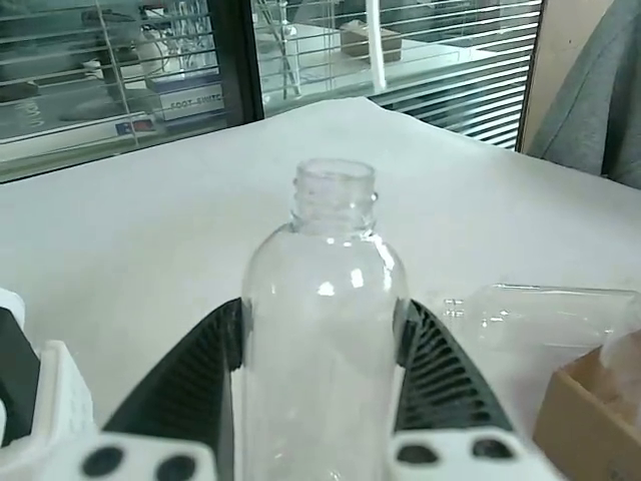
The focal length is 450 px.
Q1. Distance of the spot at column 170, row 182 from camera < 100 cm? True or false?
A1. True

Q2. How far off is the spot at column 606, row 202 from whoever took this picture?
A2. Roughly 43.3 cm

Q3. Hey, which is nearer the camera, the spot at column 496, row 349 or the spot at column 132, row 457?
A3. The spot at column 132, row 457

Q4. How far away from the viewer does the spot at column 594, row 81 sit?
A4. Roughly 45.1 cm

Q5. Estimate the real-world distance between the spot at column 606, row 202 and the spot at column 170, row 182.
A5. Roughly 46.3 cm

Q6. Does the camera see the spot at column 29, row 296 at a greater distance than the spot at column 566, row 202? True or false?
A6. False

